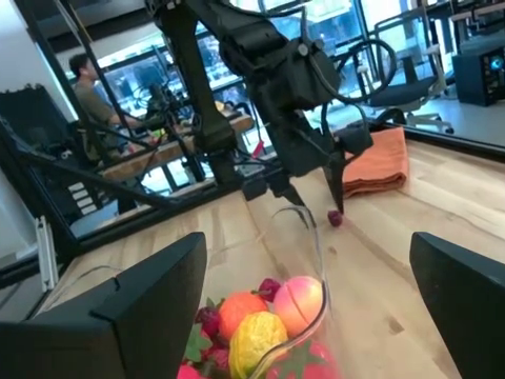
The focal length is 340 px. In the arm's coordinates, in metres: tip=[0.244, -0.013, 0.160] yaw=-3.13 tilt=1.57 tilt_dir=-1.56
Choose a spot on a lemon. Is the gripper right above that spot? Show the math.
Lemon: pixel (260, 335)
Going straight down, the gripper lands: below the image
Offset right in the image ≈ -0.078 m
Offset up in the image ≈ 0.116 m
Image right, in the arm's axes = (cos(yaw), sin(yaw)) = (cos(-3.13), sin(-3.13)) = (-1.000, -0.012)
Image up, in the arm's axes = (-sin(yaw), cos(yaw)) = (0.012, -1.000)
Move = offset right · image right + offset up · image up = -0.078 · (-1.000, -0.012) + 0.116 · (0.012, -1.000) = (0.079, -0.115) m
New position = tip + move = (0.244, -0.013) + (0.079, -0.115) = (0.323, -0.128) m
Distance to move = √(0.079² + (-0.115)²) = 0.140 m
Lined up (within 0.02 m)? 0.140 ≥ 0.02, so no
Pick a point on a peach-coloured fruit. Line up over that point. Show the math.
Peach-coloured fruit: pixel (298, 301)
Going straight down, the gripper lands: below the image
Offset right in the image ≈ -0.046 m
Offset up in the image ≈ 0.149 m
Image right, in the arm's axes = (cos(yaw), sin(yaw)) = (cos(-3.13), sin(-3.13)) = (-1.000, -0.012)
Image up, in the arm's axes = (-sin(yaw), cos(yaw)) = (0.012, -1.000)
Move = offset right · image right + offset up · image up = -0.046 · (-1.000, -0.012) + 0.149 · (0.012, -1.000) = (0.048, -0.148) m
New position = tip + move = (0.244, -0.013) + (0.048, -0.148) = (0.292, -0.161) m
Distance to move = √(0.048² + (-0.148)²) = 0.156 m
Lined up already (within 0.02 m)? 0.156 ≥ 0.02, so no
